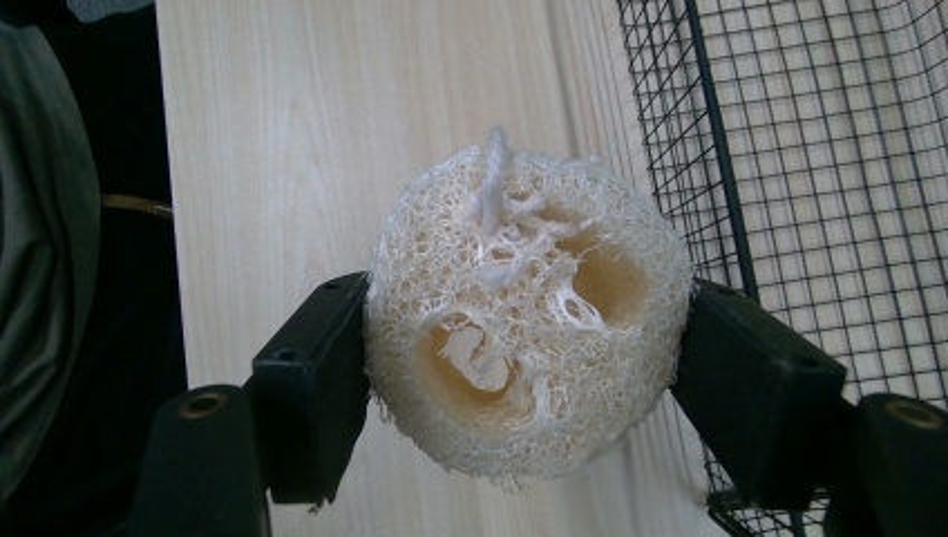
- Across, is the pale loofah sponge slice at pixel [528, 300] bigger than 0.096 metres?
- No.
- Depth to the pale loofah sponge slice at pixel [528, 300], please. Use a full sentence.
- The pale loofah sponge slice at pixel [528, 300] appears at a camera distance of 8.1 centimetres.
